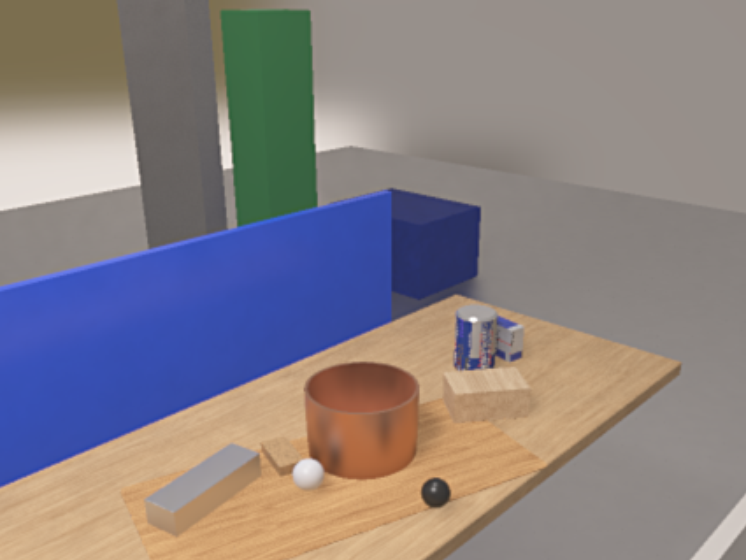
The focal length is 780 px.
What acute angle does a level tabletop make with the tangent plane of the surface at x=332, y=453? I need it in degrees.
88

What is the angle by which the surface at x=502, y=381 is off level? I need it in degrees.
2

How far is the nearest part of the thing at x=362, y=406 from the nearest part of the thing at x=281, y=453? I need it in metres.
0.016

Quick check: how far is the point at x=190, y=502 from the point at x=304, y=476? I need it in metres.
0.151

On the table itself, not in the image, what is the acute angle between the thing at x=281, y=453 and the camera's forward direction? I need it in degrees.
27

